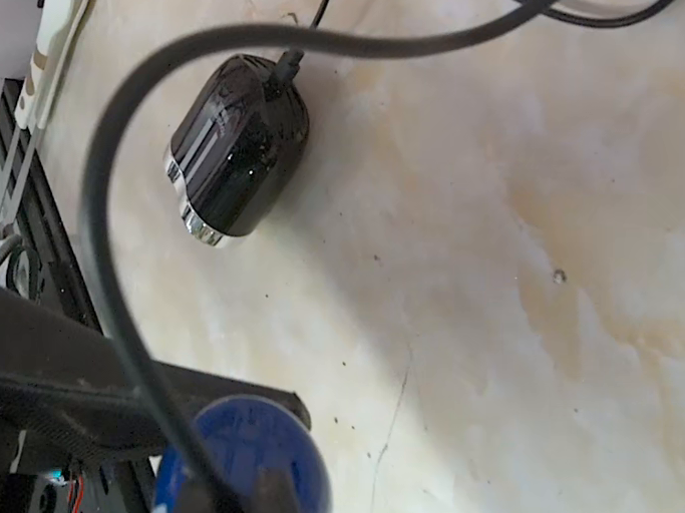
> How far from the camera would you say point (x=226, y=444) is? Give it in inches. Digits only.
4.7
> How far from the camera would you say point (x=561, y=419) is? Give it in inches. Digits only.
7.8
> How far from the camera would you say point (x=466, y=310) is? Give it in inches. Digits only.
8.6
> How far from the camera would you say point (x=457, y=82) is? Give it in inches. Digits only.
8.5
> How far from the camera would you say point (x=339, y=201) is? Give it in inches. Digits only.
10.1
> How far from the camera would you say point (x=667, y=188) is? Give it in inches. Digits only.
6.9
